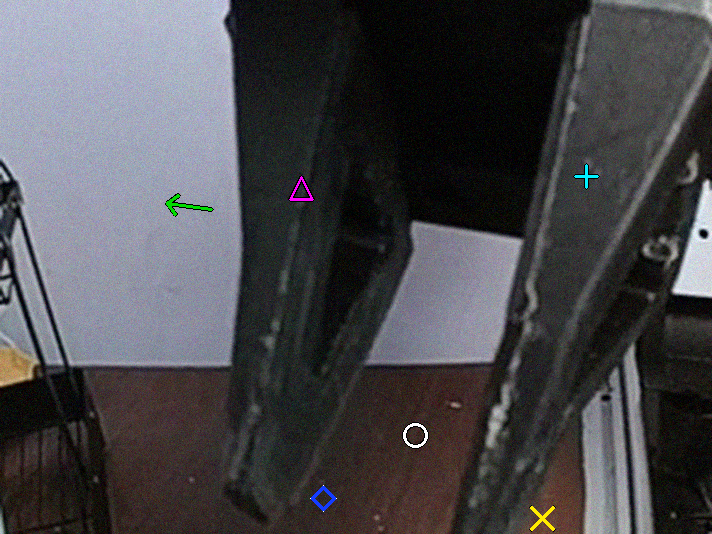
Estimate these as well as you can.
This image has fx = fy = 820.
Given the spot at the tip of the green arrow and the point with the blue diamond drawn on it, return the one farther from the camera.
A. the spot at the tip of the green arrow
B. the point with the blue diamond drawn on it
A. the spot at the tip of the green arrow
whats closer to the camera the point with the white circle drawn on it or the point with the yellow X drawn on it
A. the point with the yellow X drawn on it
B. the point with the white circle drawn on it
A. the point with the yellow X drawn on it
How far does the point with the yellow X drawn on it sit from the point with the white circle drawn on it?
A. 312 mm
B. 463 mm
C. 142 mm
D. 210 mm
C. 142 mm
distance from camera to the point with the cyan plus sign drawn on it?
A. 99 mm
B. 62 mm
A. 99 mm
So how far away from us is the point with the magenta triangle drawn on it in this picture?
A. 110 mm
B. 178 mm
A. 110 mm
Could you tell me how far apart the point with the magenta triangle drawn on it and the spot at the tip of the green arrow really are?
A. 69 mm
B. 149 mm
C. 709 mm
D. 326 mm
C. 709 mm
